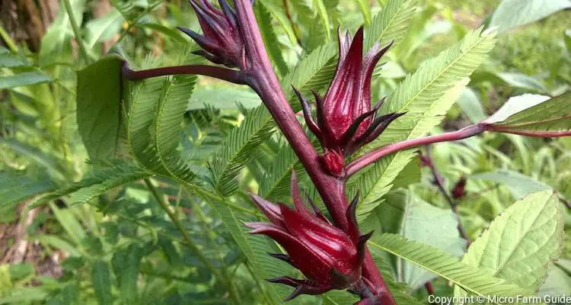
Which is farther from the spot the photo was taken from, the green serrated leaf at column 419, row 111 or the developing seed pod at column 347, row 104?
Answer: green serrated leaf
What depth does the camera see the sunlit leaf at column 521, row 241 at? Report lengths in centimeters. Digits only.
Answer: 32.1
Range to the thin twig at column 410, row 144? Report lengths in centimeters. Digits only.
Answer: 26.5
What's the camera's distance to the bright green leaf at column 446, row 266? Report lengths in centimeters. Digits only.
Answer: 26.2
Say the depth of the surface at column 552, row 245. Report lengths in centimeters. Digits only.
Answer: 31.2
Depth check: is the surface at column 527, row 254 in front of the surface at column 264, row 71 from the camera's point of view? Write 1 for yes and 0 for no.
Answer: 0
